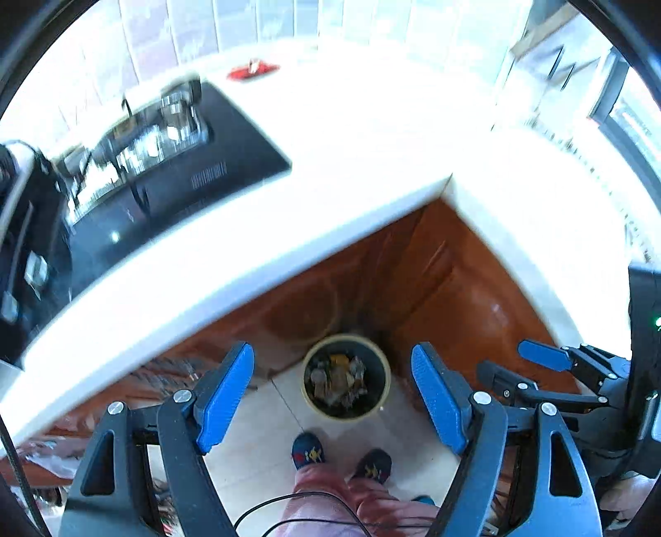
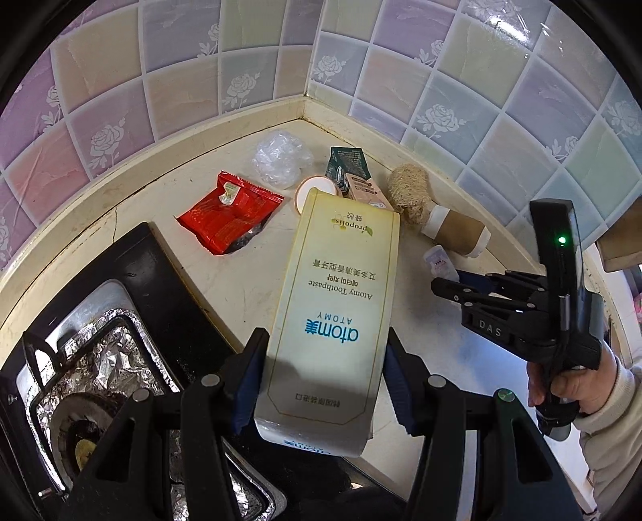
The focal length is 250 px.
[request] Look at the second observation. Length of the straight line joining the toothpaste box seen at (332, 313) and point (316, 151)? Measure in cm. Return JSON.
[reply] {"answer_cm": 30.5}
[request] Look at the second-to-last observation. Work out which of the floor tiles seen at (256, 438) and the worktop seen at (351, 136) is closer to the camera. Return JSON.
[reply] {"answer": "worktop"}
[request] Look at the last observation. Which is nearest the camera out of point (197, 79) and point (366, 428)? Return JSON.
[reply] {"answer": "point (366, 428)"}
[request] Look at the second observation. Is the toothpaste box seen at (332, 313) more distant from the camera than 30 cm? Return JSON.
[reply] {"answer": false}
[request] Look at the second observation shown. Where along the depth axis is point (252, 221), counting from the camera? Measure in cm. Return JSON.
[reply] {"answer_cm": 24.3}
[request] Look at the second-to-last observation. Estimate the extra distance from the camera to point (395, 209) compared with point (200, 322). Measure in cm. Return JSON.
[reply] {"answer_cm": 4.4}
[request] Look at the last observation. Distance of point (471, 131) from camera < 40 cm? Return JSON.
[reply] {"answer": true}
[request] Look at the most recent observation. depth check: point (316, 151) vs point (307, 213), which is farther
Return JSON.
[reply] {"answer": "point (316, 151)"}
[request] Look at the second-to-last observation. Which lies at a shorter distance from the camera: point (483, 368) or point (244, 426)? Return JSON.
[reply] {"answer": "point (483, 368)"}
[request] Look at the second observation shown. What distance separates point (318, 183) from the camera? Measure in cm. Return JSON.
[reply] {"answer_cm": 24.7}
